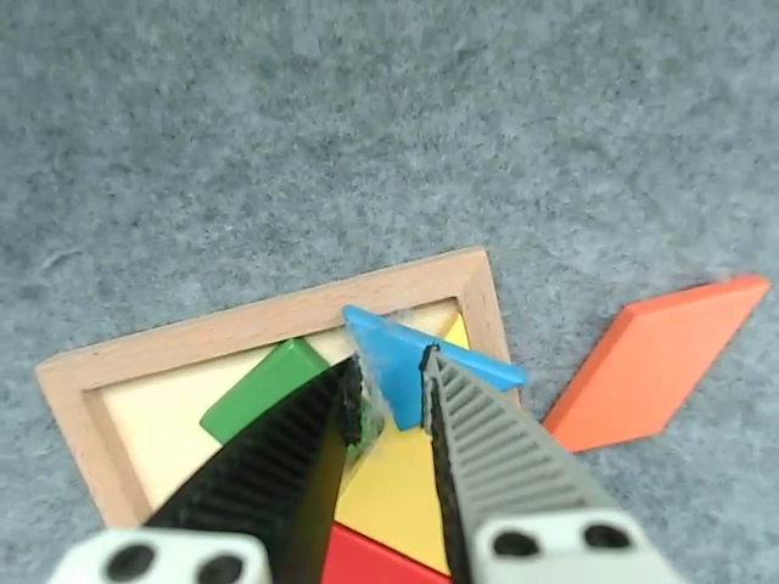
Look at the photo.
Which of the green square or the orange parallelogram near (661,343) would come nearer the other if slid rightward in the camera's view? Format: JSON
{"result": "the green square"}

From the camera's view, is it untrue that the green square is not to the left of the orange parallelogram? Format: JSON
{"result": "yes"}

